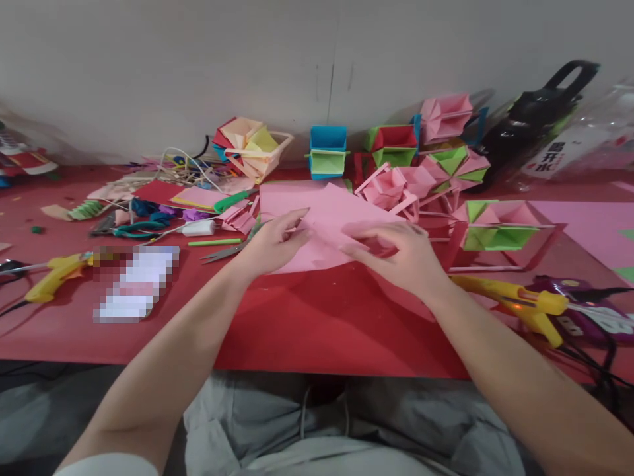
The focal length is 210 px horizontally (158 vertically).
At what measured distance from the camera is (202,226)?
0.394m

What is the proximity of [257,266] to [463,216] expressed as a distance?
355 mm

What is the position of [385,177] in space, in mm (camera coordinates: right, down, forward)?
(131, -156, 414)

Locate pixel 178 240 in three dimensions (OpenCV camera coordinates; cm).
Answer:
(-27.2, 0.7, 38.5)

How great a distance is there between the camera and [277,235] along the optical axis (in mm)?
259

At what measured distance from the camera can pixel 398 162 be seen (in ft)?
1.664

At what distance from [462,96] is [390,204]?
0.275 meters

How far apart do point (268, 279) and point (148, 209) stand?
36.5cm

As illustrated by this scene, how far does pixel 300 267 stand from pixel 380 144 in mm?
382

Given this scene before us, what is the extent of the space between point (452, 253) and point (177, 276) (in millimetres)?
448

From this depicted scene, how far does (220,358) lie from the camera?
0.249 metres

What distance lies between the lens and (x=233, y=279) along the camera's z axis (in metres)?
0.236

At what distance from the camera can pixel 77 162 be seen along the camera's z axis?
1.748 feet

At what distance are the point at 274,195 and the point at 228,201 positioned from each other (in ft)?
0.370

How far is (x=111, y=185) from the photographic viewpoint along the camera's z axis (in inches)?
19.97

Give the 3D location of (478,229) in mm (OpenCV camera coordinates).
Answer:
(247, -17, 343)

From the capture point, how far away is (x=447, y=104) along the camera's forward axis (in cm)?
39.9

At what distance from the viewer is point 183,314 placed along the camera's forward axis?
22.1 cm
